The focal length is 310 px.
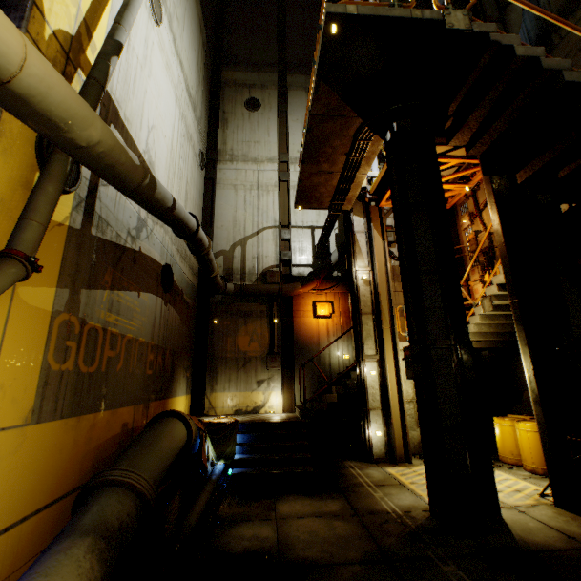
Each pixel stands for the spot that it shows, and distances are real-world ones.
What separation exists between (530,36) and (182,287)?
14341mm

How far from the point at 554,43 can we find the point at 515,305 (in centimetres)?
891

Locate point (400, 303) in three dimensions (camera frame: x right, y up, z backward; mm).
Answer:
(4719, -575, -13167)

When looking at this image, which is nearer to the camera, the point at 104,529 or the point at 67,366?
the point at 104,529

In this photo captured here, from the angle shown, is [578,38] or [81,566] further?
[578,38]

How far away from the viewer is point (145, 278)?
281 inches

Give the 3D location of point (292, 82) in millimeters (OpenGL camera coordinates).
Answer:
(92, 10931, -16168)

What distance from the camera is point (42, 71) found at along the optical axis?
2.21 meters

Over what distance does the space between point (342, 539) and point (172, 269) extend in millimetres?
7441

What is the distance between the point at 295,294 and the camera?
1235cm

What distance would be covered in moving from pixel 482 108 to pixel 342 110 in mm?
2747

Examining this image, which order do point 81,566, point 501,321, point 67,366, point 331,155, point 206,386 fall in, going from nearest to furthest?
point 81,566
point 67,366
point 331,155
point 501,321
point 206,386

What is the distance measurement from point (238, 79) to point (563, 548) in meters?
19.8

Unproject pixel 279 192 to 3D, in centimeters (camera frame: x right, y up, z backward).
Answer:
(-54, 457, -1426)

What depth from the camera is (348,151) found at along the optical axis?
8.09 metres

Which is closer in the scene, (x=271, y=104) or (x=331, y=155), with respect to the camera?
(x=331, y=155)

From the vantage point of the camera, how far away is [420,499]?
623 cm

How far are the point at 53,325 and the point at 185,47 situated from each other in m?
11.2

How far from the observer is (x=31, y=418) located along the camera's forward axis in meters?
3.65

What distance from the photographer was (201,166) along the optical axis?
1304cm

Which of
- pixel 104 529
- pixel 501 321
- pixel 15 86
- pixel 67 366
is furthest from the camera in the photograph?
pixel 501 321

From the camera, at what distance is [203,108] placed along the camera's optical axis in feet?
45.2

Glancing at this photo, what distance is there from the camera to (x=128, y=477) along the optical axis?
12.4 ft
